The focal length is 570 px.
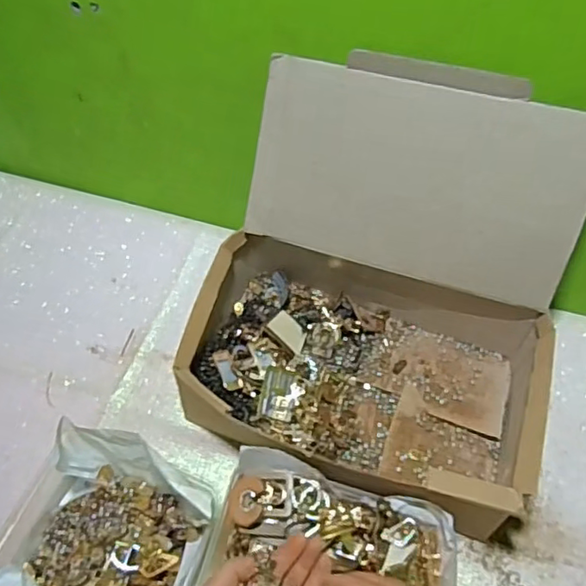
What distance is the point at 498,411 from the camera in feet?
2.017

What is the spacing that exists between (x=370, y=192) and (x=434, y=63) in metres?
0.136

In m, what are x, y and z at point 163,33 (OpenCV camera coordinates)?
(-0.132, -0.265, 0.556)

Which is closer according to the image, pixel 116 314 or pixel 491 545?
pixel 491 545

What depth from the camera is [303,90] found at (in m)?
0.542

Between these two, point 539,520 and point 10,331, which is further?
point 10,331

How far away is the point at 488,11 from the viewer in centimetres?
44.9

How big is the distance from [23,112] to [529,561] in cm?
75.0

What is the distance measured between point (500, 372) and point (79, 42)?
584 millimetres

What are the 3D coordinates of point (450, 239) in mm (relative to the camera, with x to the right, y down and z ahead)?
(153, -54, 567)

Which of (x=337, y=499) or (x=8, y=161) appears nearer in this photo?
(x=337, y=499)

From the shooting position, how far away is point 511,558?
0.552 m

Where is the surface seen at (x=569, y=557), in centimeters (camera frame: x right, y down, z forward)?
(24.4, 23.2, 55.4)

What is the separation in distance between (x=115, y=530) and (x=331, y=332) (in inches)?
11.19

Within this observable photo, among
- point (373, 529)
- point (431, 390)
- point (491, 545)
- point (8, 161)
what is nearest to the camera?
point (373, 529)

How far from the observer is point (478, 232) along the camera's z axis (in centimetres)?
55.9

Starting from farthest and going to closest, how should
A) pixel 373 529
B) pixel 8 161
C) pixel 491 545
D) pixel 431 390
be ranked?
1. pixel 8 161
2. pixel 431 390
3. pixel 491 545
4. pixel 373 529

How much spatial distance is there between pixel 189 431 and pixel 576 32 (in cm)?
50.7

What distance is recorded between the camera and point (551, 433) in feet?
2.016

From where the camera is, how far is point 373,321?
673 millimetres

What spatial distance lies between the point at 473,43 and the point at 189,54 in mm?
275

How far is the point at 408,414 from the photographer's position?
0.608 meters

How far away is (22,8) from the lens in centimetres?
57.8
